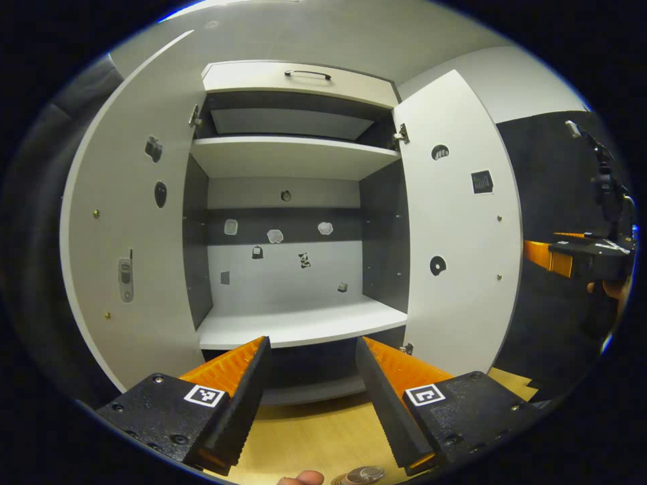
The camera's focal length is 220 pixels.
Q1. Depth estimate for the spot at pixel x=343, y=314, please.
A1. Roughly 48.5 cm

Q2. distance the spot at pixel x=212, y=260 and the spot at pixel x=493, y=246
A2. Roughly 66.5 cm

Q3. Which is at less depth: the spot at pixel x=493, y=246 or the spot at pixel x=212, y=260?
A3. The spot at pixel x=493, y=246

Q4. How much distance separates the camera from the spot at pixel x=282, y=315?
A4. Roughly 49.6 cm

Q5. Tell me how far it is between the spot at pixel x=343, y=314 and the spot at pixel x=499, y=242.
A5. Roughly 38.0 cm

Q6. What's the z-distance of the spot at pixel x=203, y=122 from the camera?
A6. Roughly 36.6 cm

